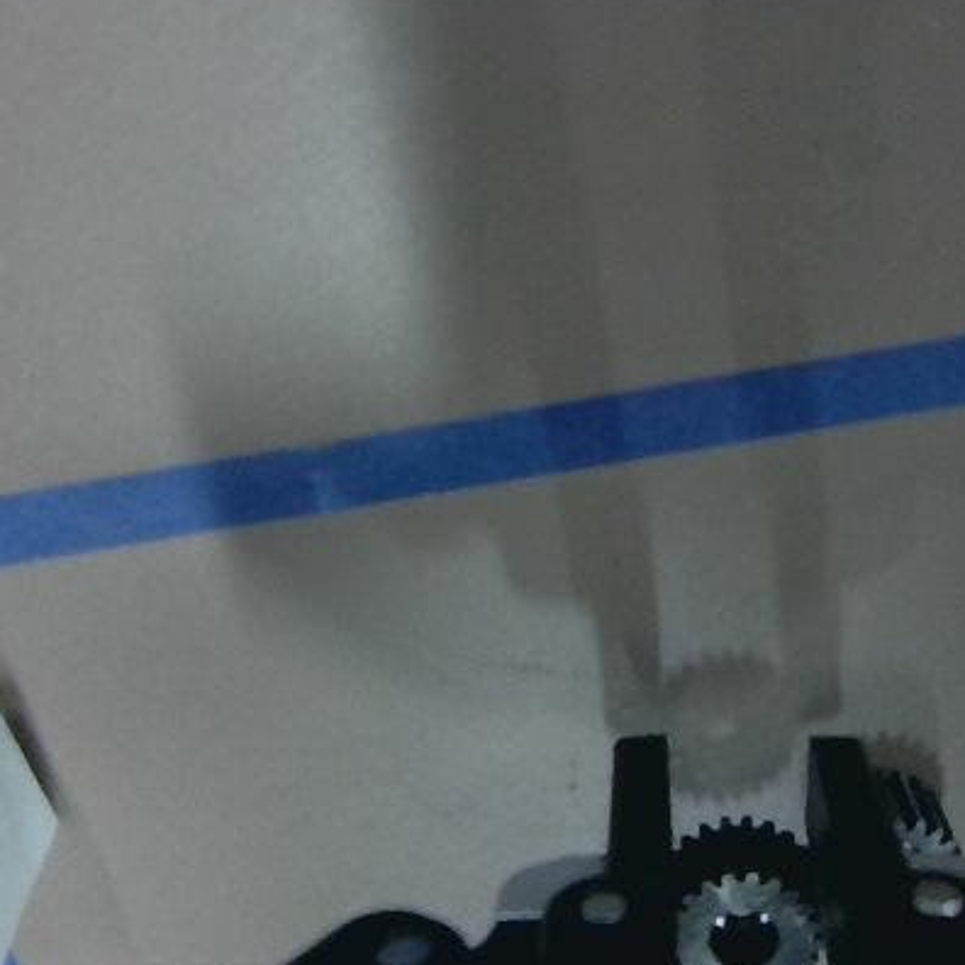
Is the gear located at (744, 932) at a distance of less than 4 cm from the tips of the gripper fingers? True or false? True
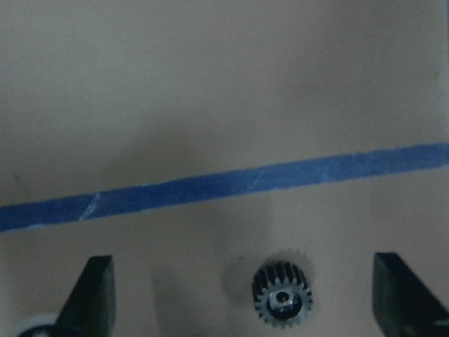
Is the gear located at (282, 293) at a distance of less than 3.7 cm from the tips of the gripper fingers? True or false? True
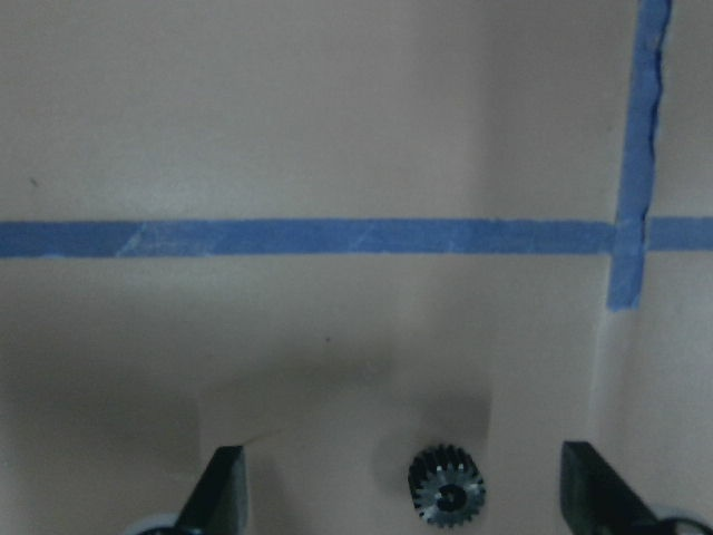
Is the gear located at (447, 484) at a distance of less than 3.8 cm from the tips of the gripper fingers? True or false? True
